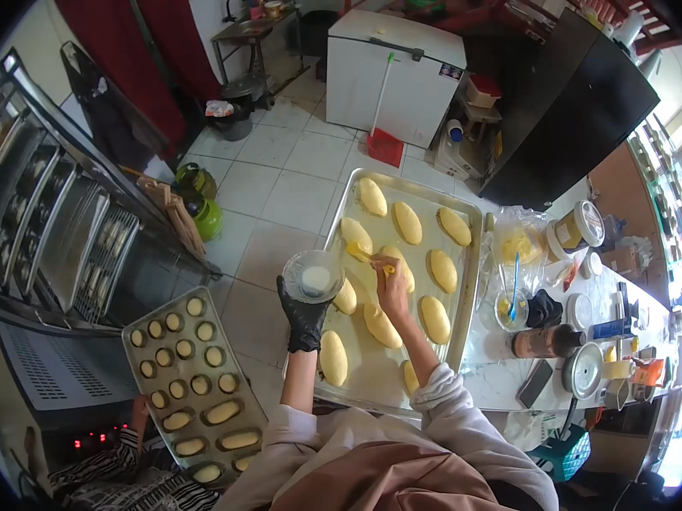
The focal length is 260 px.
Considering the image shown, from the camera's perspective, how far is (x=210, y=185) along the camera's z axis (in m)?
1.424

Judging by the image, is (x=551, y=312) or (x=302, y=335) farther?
(x=551, y=312)

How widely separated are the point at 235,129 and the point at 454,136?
155.5 cm

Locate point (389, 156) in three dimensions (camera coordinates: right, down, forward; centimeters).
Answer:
(33.6, -68.8, 171.6)

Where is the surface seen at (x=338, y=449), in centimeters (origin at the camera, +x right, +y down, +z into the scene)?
(-0.3, 27.0, 29.4)

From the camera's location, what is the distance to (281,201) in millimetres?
1608

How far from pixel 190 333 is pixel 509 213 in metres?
1.021

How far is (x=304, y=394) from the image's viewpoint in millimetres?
416

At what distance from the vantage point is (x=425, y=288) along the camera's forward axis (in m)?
0.648

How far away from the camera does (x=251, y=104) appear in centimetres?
155.1

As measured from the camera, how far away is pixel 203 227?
1.311 m

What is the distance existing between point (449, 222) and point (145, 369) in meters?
1.011

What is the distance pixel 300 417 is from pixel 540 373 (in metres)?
1.596

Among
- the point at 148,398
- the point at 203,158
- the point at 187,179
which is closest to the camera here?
the point at 148,398

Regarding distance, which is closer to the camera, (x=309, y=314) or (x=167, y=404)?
(x=309, y=314)

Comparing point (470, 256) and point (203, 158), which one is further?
point (203, 158)

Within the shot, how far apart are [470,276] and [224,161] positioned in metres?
1.677

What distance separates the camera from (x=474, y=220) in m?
0.684

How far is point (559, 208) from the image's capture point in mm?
1631

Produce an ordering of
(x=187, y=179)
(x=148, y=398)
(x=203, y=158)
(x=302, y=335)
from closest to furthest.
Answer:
(x=302, y=335), (x=148, y=398), (x=187, y=179), (x=203, y=158)

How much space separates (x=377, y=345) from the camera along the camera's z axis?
595mm

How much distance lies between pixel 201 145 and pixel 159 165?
0.427 m

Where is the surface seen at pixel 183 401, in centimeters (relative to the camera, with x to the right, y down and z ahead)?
(-46.2, 42.4, 57.7)
